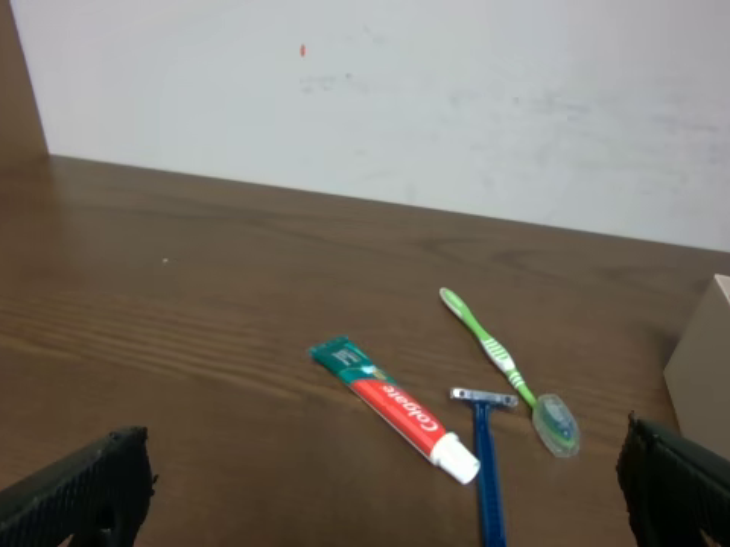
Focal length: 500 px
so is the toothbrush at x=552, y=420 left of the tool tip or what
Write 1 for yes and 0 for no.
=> 0
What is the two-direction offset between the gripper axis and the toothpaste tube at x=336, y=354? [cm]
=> left by 2.9 centimeters, down by 13.5 centimeters
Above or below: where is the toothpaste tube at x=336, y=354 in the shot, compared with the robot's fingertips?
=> above
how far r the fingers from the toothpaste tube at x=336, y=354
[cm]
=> approx. 26.1 centimeters
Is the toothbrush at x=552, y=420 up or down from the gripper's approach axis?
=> down
